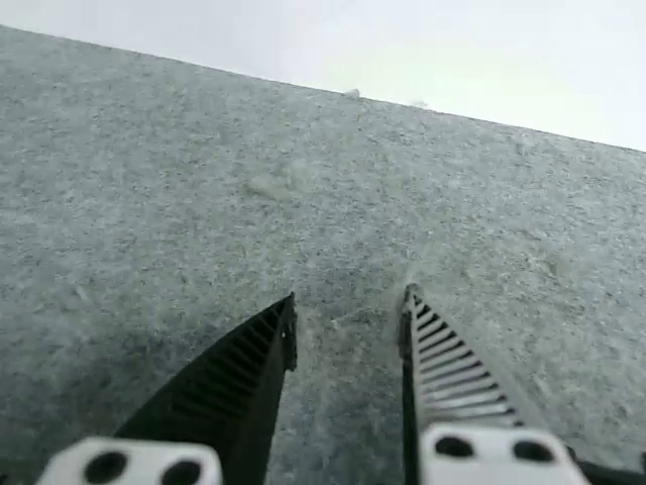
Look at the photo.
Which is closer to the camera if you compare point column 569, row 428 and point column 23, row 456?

point column 23, row 456

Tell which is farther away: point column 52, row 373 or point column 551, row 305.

point column 551, row 305

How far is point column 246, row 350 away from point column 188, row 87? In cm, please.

33.4

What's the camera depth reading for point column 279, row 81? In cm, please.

41.9

